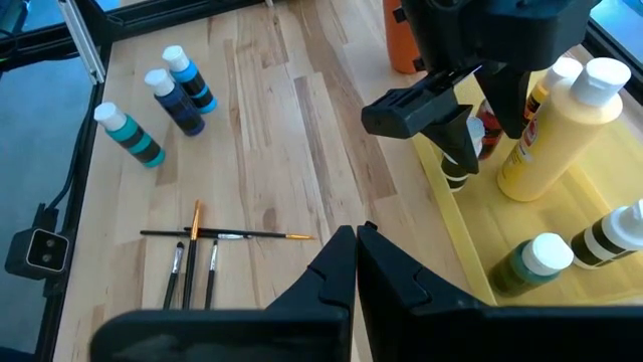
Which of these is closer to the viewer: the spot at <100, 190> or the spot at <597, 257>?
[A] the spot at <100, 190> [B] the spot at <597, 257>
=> B
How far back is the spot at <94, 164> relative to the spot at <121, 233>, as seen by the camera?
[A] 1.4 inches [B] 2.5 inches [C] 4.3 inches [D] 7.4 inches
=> B
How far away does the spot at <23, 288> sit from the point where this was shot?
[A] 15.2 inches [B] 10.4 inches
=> A
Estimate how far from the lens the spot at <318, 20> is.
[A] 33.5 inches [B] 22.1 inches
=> B
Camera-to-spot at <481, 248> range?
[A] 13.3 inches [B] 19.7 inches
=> A
